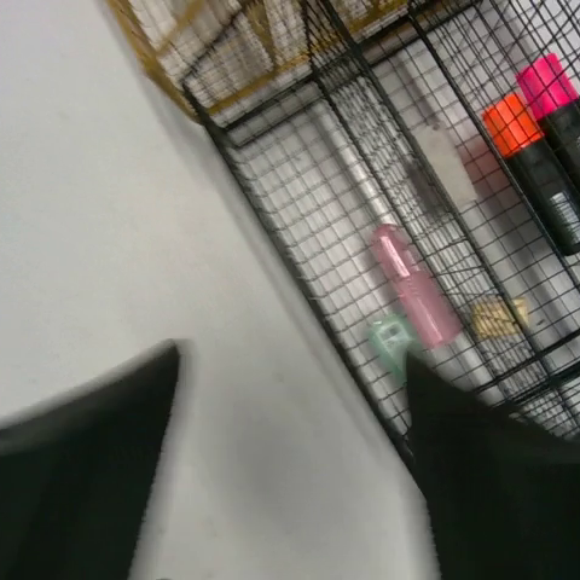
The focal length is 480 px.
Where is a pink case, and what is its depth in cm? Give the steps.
Pixel: (429, 313)
Endpoints: (378, 227), (447, 342)
Span in the image = sqrt((447 - 378)^2 + (342 - 227)^2) = 134 px
Real span: about 8.5 cm
Depth = focal length * real span / span in the image = 480 * 8.5 / 134 = 30.4 cm
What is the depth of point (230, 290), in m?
0.36
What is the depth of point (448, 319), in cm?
30.0
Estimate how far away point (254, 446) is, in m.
0.35
